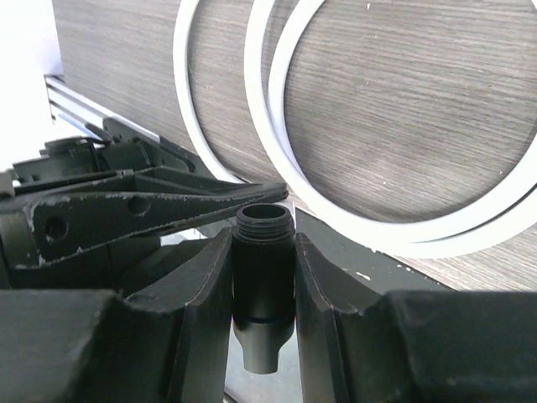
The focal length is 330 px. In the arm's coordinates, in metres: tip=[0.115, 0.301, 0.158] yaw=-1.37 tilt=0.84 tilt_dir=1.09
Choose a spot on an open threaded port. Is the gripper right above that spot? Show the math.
Open threaded port: pixel (262, 217)
Spot straight below the gripper: (387, 173)
Offset right in the image: about 0.008 m, after correcting for the viewing angle (in raw pixels, the point is left of the landing spot)
Offset up in the image: about 0.017 m, after correcting for the viewing angle (in raw pixels, the point is below the landing spot)
Image right, in the arm's axes = (cos(yaw), sin(yaw)) = (cos(-1.37), sin(-1.37)) = (0.199, -0.980)
Image up, in the arm's axes = (-sin(yaw), cos(yaw)) = (0.980, 0.199)
Move = offset right * image right + offset up * image up = 0.008 * (0.199, -0.980) + 0.017 * (0.980, 0.199) = (0.018, -0.004) m
Target = tip + move = (0.115, 0.301) + (0.018, -0.004) = (0.133, 0.297) m
Length of the move = sqrt(0.018^2 + (-0.004)^2) = 0.018 m
Lined up (within 0.02 m)? 0.018 < 0.02, so yes
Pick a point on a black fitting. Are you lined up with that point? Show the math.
Black fitting: pixel (262, 278)
Spot straight below the gripper: (387, 173)
Offset right in the image: about 0.020 m, after correcting for the viewing angle (in raw pixels, the point is left of the landing spot)
Offset up in the image: about 0.001 m
Image right, in the arm's axes = (cos(yaw), sin(yaw)) = (cos(-1.37), sin(-1.37)) = (0.199, -0.980)
Image up, in the arm's axes = (-sin(yaw), cos(yaw)) = (0.980, 0.199)
Move = offset right * image right + offset up * image up = 0.020 * (0.199, -0.980) + 0.001 * (0.980, 0.199) = (0.005, -0.019) m
Target = tip + move = (0.115, 0.301) + (0.005, -0.019) = (0.120, 0.282) m
Length of the move = sqrt(0.005^2 + (-0.019)^2) = 0.01965 m
Lined up (within 0.02 m)? 0.01965 < 0.02, so yes
